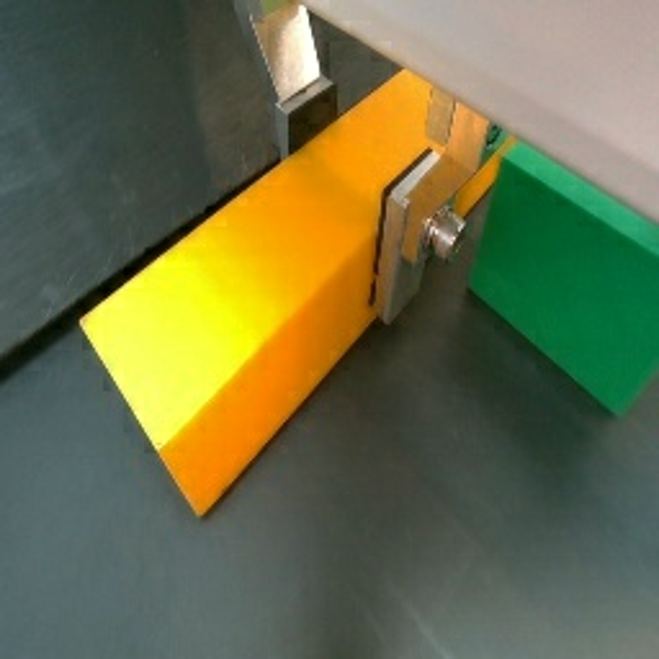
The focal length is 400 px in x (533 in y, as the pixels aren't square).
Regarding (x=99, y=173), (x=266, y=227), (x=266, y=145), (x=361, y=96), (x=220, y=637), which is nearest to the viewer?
(x=220, y=637)

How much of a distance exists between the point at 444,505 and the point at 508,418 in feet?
0.11

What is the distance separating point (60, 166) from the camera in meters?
0.15

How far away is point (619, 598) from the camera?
0.346ft

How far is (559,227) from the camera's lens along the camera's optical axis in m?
0.12

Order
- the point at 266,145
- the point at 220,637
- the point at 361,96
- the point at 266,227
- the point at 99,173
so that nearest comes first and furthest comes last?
1. the point at 220,637
2. the point at 266,227
3. the point at 99,173
4. the point at 266,145
5. the point at 361,96

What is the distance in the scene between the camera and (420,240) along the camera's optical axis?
121mm

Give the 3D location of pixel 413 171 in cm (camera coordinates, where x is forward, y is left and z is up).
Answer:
(12.3, -2.8, 3.7)

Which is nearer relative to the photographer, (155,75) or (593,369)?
(593,369)

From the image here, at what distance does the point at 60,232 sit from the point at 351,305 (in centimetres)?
10.9

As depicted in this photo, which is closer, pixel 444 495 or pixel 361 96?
pixel 444 495

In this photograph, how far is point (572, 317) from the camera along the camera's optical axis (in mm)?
126

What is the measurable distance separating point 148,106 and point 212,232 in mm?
68

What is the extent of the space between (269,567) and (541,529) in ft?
0.26

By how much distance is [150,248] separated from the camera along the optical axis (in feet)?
0.54

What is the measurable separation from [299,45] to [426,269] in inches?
3.10

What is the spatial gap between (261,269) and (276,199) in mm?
23

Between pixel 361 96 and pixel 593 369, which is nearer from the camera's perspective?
pixel 593 369

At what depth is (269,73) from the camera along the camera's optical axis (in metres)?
0.13

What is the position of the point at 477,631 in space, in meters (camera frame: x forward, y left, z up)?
(0.103, -0.040, -0.058)

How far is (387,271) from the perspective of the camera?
0.435 ft

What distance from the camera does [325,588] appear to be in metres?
0.11

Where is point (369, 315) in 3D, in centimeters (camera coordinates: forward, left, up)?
(14.8, -1.7, 0.5)
